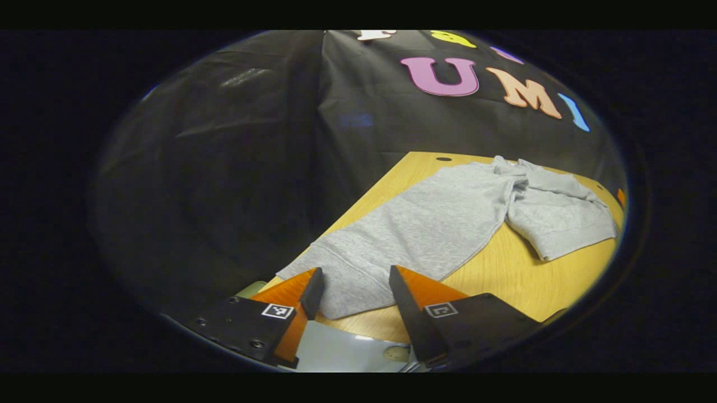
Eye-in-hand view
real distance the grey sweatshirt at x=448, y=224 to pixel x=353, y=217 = 12.8 centimeters
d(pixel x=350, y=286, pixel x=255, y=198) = 47.4 centimeters
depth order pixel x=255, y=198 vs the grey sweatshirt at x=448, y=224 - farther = pixel x=255, y=198
